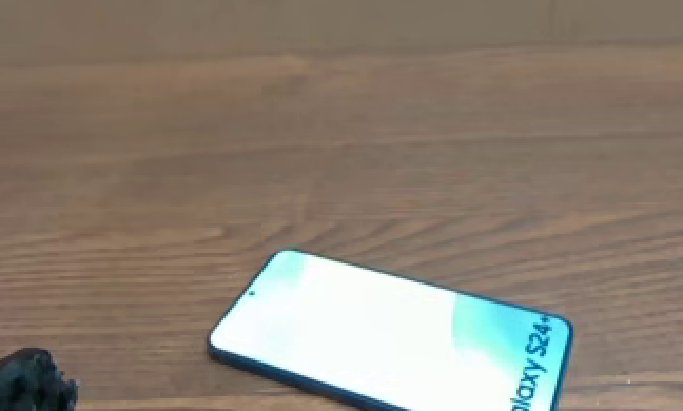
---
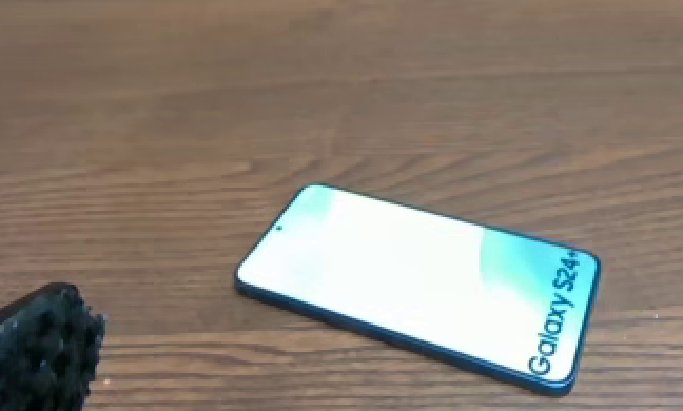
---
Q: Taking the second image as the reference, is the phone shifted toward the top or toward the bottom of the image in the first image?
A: toward the bottom
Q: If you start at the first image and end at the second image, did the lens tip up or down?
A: down
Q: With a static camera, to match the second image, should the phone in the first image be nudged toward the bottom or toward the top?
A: toward the top
